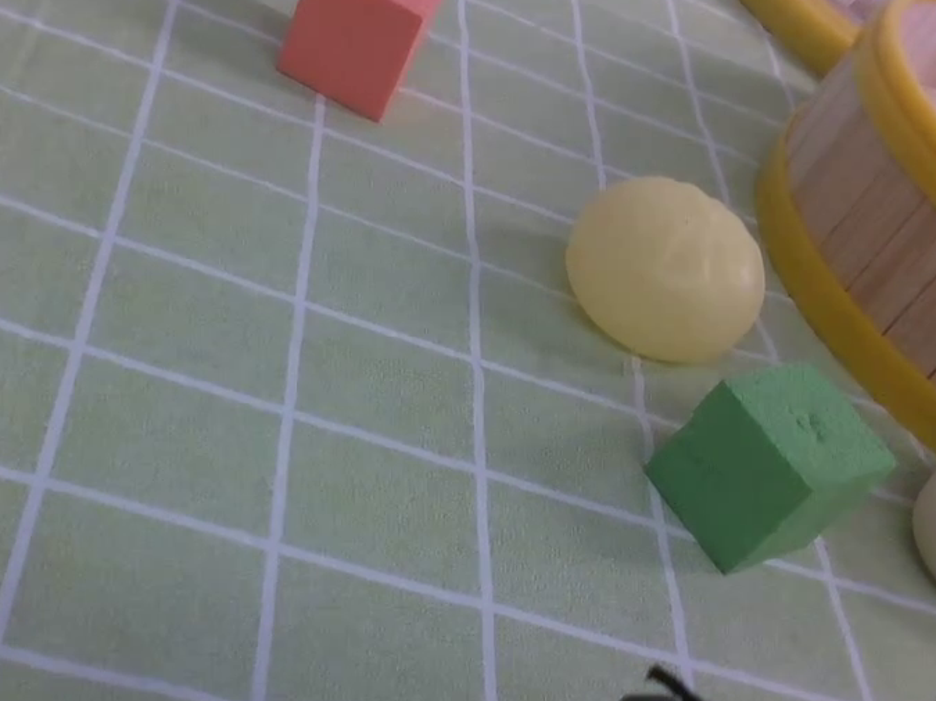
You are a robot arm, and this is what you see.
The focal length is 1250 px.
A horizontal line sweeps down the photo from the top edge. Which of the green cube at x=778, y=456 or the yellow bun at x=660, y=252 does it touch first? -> the yellow bun
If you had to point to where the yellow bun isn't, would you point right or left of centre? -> left
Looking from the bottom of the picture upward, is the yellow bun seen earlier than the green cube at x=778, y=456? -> no
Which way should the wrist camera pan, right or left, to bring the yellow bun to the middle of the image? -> right
